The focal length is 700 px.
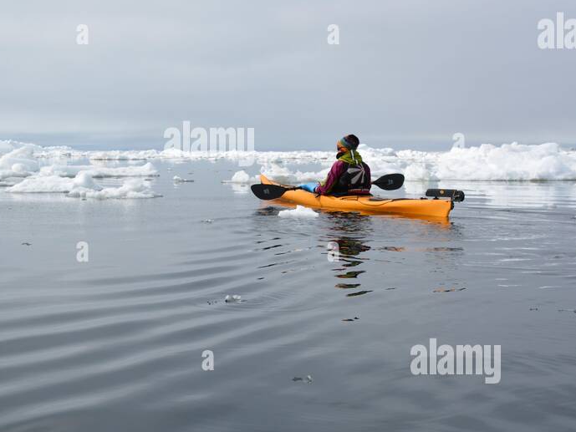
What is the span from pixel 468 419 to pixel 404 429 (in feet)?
1.46

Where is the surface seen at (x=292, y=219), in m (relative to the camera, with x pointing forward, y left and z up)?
(16.56, -0.07, -0.07)

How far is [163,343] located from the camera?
18.3ft

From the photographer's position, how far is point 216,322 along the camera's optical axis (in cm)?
632

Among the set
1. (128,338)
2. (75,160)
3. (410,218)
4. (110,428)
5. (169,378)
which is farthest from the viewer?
(75,160)

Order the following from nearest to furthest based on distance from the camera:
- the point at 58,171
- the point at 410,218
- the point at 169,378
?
the point at 169,378 < the point at 410,218 < the point at 58,171

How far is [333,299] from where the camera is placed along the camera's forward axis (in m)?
7.54

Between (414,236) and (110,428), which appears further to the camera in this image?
(414,236)

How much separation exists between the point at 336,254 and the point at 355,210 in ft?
21.4

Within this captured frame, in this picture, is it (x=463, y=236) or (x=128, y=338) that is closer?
(x=128, y=338)

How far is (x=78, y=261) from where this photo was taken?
9.83 metres

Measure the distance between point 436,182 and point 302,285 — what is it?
3030cm

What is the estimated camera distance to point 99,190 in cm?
2337

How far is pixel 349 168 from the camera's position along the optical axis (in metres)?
17.7

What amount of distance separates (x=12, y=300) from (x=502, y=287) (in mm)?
5543

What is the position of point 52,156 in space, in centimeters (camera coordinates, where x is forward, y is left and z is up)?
(6546, 2277, 570)

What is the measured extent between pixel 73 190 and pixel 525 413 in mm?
21589

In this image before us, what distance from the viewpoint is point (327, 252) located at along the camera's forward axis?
36.9 feet

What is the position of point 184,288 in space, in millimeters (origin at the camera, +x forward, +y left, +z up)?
(7972, 1192, -832)

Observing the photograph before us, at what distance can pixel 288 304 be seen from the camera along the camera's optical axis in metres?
7.25

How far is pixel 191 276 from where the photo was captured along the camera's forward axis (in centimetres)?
874

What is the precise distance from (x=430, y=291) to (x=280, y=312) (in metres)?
2.16
